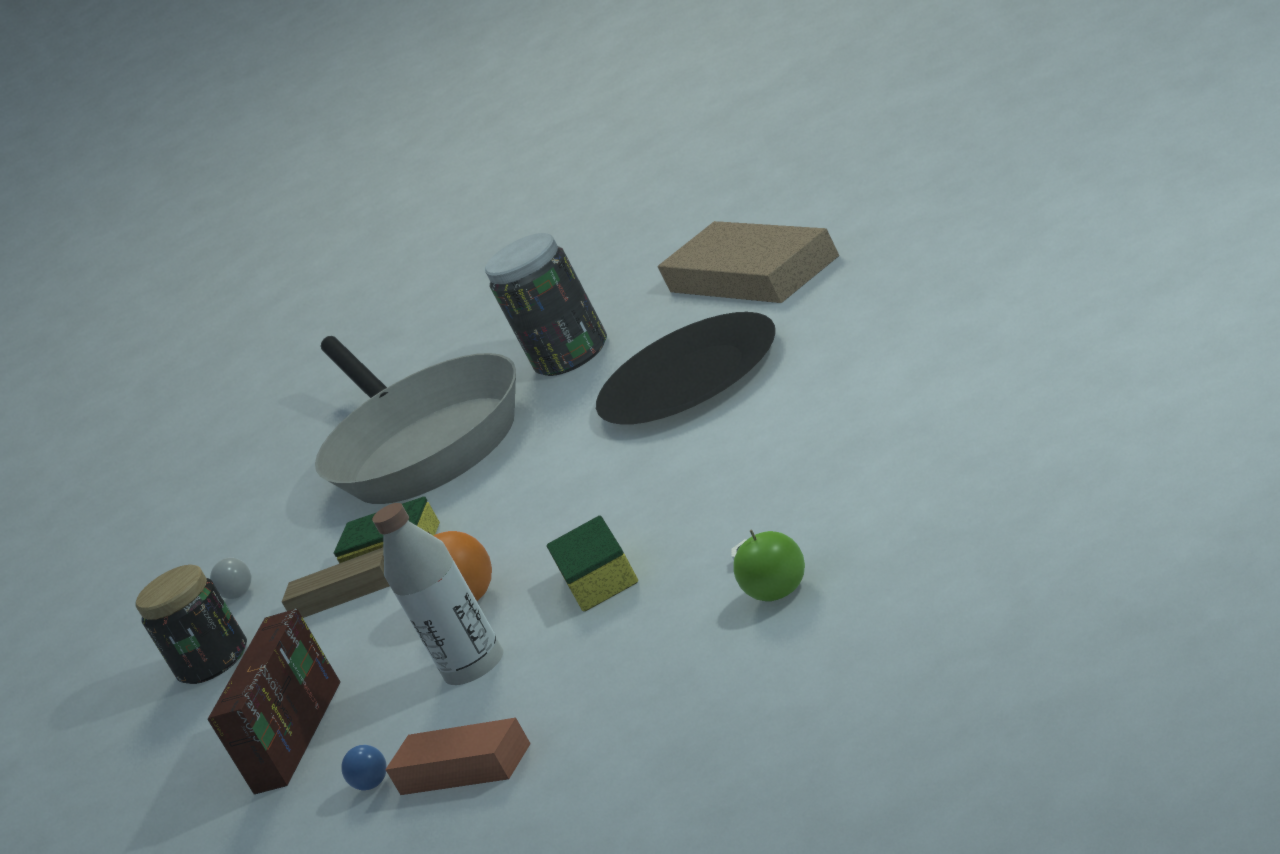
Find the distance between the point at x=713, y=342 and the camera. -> 3.2 metres
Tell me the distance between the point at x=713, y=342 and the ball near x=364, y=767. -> 0.7 metres
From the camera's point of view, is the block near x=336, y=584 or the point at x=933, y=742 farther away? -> The block near x=336, y=584
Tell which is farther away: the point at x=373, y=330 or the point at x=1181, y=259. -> The point at x=373, y=330
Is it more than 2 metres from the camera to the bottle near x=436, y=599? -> Yep
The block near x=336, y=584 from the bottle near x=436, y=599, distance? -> 0.3 metres
